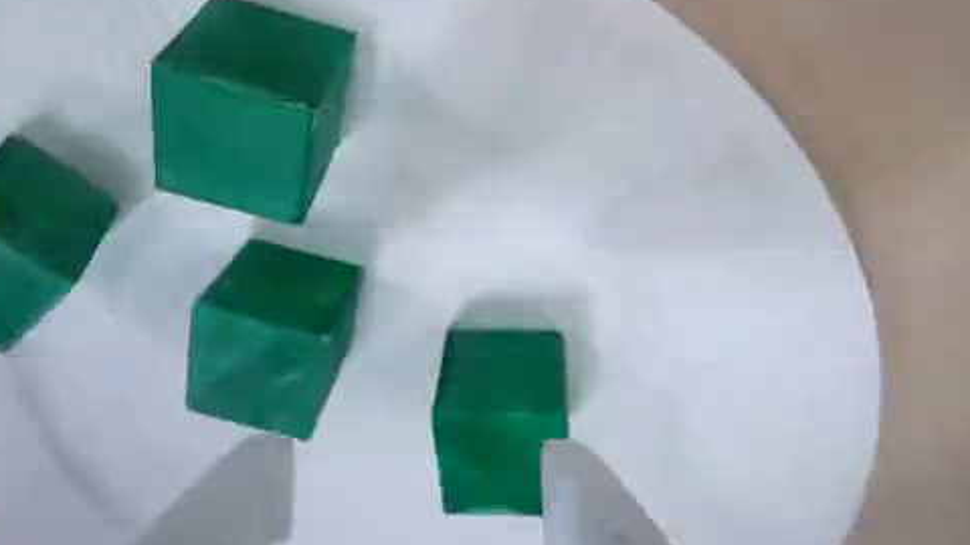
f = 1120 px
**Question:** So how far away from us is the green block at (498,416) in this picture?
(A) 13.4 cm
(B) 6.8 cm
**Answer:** A

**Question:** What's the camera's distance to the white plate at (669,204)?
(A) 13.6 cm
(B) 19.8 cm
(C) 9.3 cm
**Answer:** A

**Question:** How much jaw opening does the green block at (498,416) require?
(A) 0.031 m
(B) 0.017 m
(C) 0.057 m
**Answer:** B

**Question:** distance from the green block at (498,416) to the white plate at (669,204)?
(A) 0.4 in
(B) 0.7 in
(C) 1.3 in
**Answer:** C

